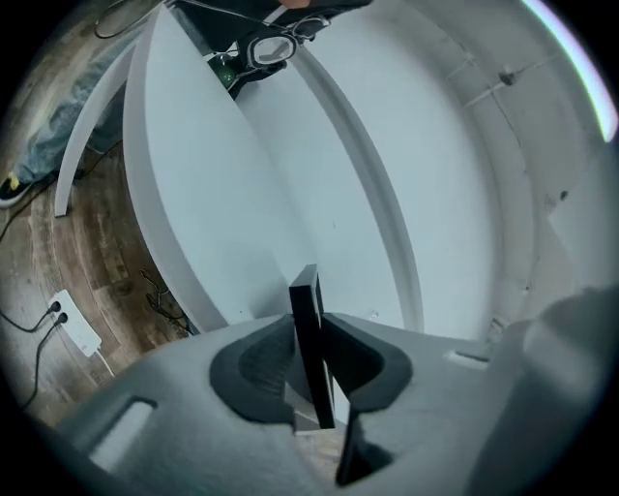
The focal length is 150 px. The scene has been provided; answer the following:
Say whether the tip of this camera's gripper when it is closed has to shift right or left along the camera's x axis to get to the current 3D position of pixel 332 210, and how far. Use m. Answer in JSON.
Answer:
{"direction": "right", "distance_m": 0.163}

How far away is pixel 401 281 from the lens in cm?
123.3

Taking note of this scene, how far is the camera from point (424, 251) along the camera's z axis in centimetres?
103.2

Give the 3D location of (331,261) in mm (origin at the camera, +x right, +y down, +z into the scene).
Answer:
(173, 114, 1171)

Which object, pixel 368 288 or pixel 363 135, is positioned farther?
pixel 368 288

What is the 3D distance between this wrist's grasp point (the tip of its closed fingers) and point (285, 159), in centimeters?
116.7

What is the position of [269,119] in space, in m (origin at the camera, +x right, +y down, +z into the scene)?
(-0.326, -1.027, 0.936)

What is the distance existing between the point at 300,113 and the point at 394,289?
5.711ft

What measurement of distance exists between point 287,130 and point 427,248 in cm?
148.7

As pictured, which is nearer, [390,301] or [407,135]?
[407,135]

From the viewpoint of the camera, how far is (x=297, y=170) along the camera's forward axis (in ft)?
3.367

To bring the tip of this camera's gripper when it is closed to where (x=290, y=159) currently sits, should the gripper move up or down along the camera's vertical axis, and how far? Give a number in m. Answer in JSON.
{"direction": "up", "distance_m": 0.720}

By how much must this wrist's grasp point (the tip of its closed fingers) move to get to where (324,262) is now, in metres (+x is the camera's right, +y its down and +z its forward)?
(0.110, 0.068, 1.061)

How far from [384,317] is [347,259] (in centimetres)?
77.3

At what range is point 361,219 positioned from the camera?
111.2 cm

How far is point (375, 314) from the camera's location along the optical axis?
4.248 ft

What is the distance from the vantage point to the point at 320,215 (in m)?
1.098

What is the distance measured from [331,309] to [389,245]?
0.763 metres

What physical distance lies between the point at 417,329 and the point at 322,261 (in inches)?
57.34

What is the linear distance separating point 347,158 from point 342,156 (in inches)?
1.60

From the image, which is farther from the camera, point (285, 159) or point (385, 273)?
point (385, 273)

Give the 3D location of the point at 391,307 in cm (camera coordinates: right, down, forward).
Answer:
(81.1, 60.4, 128.9)

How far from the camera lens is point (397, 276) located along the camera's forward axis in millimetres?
1220

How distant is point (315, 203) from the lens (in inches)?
42.51

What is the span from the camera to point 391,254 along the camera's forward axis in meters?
1.175
